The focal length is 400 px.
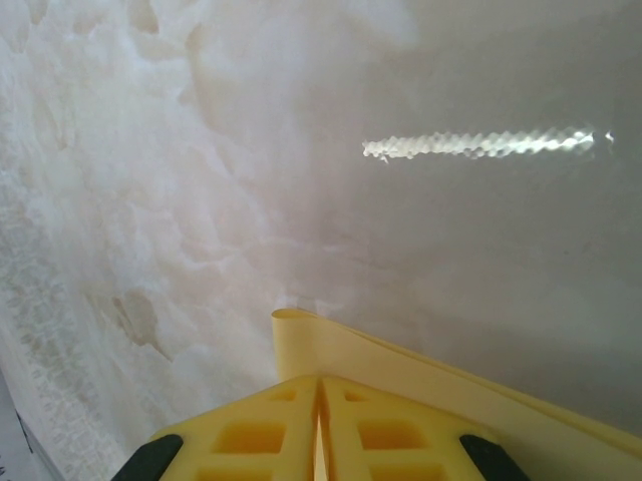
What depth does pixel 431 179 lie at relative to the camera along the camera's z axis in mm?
62

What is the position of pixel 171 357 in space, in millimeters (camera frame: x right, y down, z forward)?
(-56, 42, 147)

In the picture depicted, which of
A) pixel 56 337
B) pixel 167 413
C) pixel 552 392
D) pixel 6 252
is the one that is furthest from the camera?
pixel 6 252

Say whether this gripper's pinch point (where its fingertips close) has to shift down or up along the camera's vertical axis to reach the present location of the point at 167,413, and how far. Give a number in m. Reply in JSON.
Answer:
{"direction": "down", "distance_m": 0.036}

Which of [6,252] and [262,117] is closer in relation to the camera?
[262,117]

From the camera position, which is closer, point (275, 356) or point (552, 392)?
point (552, 392)

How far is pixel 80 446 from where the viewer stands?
0.32m

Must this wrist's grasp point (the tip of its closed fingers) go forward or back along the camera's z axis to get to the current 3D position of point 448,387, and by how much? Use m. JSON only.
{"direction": "back", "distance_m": 0.024}

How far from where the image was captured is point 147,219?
5.03 inches

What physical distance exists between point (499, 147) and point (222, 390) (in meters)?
0.11

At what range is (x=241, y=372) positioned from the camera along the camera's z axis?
0.12m

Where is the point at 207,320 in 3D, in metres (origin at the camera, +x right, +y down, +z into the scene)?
(-0.035, 0.023, 0.121)

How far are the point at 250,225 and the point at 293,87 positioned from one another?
0.112 feet

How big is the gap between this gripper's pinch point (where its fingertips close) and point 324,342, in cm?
1.5

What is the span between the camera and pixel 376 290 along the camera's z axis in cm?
7.5

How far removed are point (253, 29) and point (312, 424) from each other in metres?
0.07

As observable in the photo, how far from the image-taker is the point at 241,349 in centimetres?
11.3

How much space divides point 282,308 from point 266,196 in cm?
2.7

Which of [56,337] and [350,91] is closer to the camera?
[350,91]

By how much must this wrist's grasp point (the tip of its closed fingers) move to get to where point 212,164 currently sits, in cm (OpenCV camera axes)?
(-2.8, -5.5, 0.4)

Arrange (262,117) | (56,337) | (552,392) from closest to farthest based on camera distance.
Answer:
(552,392) < (262,117) < (56,337)

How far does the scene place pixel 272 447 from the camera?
70mm

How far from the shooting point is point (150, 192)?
12.1 centimetres

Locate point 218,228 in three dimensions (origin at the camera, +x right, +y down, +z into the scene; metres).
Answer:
(-0.027, -0.004, 0.103)

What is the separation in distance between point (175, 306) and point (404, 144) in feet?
0.33

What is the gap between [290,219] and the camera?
0.279 ft

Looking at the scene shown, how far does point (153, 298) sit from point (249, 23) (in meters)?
0.10
